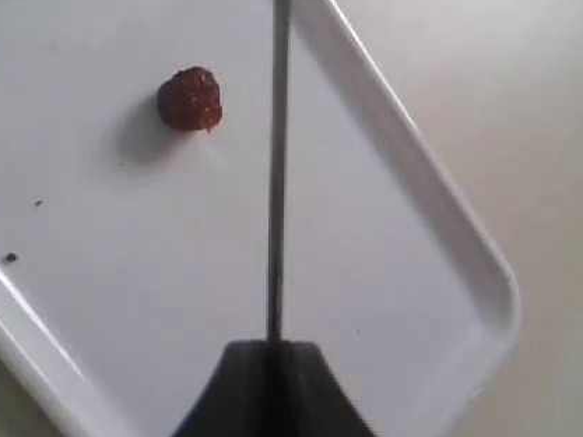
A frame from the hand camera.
For this image, determine the depth of the point at (373, 256). I need it in mm. -> ~303 mm.
Tell me how far into the scene the point at (368, 140) sits, measured from the camera. I need it in mm. -> ~310 mm.
What's the z-distance of the point at (355, 191) from the camera (mm)? -> ~303 mm.
